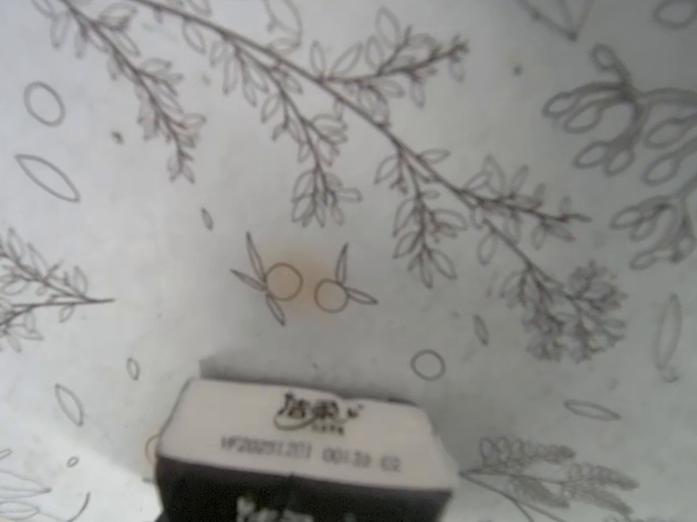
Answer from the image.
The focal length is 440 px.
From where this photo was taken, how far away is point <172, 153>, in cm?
7.0 centimeters.
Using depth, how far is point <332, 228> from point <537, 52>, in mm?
~39 millimeters
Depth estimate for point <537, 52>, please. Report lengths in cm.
It's roughly 6.9 centimeters from the lens.
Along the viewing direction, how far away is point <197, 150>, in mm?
Depth: 71 millimeters.
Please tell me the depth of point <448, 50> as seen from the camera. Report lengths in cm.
6.8 centimeters.
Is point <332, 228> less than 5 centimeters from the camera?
no
